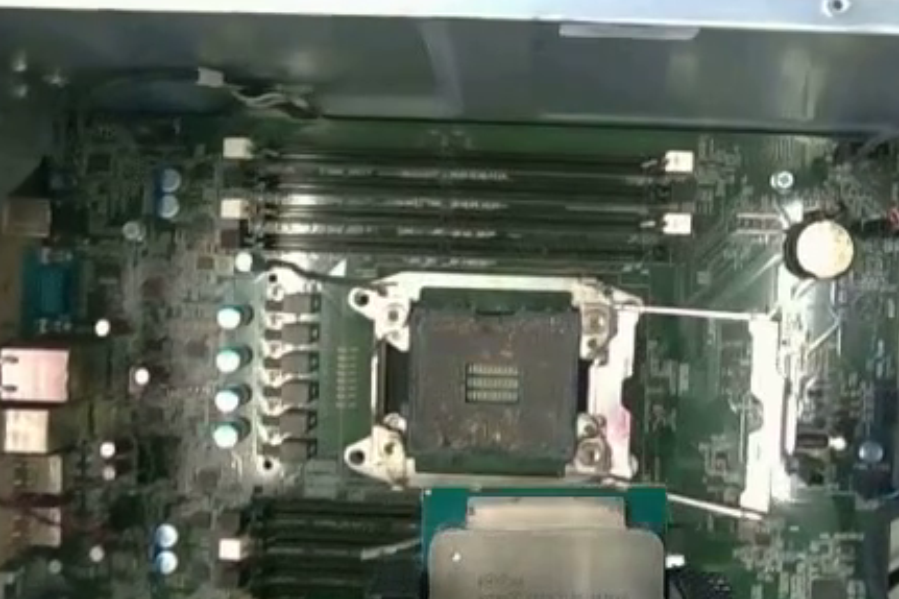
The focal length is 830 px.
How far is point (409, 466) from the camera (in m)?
0.293
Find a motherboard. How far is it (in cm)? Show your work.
Location: (320, 318)
Edges: (7, 404), (893, 393)
Span in the image = sqrt((893 - 7)^2 + (404 - 393)^2) = 886 px
Actual span ≈ 30.0 cm
Distance from the camera = focal length * actual span / span in the image = 830 * 30.0 / 886 = 28.1 cm
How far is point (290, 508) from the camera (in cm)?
29.0
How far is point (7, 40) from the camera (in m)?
0.199
